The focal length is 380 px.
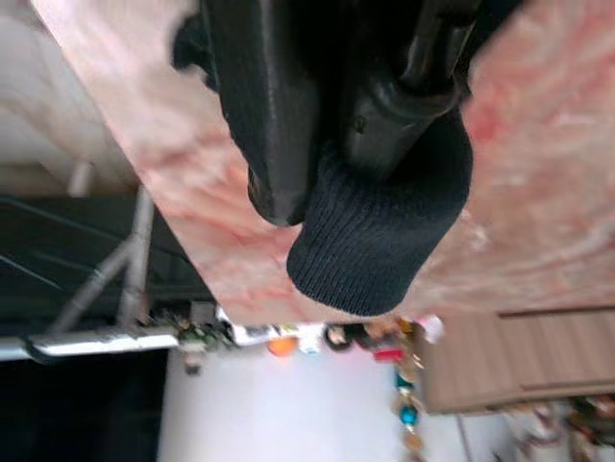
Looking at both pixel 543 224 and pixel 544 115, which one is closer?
pixel 544 115

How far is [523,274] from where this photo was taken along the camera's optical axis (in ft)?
1.67

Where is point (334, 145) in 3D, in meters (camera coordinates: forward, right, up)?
(0.064, 0.005, 0.016)

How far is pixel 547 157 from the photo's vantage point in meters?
0.28

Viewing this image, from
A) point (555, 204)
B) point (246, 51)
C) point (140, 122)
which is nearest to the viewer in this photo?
point (246, 51)

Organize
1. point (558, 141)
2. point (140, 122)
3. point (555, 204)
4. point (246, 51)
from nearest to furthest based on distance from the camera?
1. point (246, 51)
2. point (140, 122)
3. point (558, 141)
4. point (555, 204)

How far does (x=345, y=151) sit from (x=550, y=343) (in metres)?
1.01

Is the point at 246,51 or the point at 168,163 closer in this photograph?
the point at 246,51

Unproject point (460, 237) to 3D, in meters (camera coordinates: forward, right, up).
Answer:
(0.403, 0.162, 0.001)

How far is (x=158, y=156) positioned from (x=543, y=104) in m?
0.24

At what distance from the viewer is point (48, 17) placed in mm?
161

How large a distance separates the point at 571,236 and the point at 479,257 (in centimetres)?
9.8

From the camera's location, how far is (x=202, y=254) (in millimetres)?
394

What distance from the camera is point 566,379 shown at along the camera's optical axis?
2.746 feet

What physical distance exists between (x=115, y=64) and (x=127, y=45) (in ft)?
0.04

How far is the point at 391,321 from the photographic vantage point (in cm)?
126.8

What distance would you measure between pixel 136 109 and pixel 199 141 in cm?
4.0

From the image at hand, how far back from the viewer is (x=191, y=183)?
0.28 metres

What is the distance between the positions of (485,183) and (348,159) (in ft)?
0.95

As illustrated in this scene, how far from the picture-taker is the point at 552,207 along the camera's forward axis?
360 millimetres

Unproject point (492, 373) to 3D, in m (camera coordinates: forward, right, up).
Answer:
(0.927, 0.452, -0.331)

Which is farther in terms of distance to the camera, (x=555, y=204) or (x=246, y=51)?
(x=555, y=204)

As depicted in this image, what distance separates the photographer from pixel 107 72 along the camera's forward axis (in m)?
0.18
